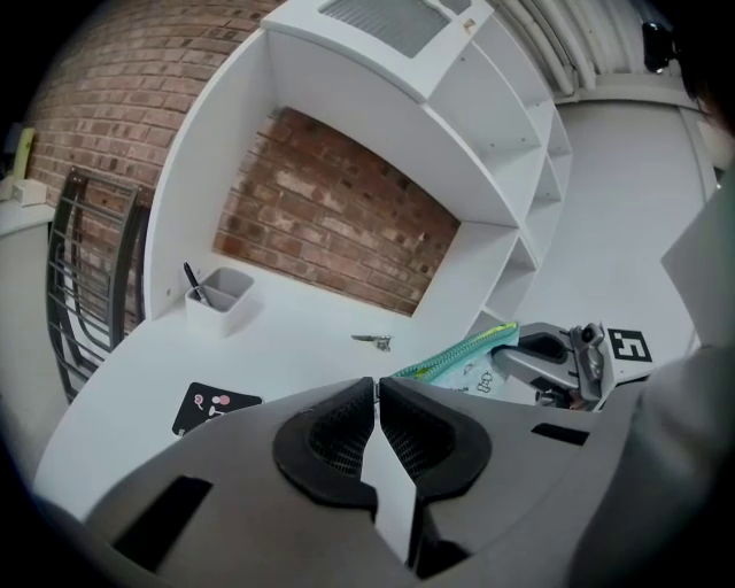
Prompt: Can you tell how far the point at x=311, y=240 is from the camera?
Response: 51.6cm

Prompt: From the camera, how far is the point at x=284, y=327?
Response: 38.3cm

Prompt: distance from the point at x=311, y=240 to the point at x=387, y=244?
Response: 26.4cm

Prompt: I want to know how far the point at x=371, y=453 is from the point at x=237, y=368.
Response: 23.4cm

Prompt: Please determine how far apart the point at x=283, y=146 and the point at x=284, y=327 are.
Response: 49.9cm

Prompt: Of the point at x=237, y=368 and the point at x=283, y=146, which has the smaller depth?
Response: the point at x=237, y=368

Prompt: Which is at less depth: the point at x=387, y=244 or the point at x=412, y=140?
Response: the point at x=412, y=140

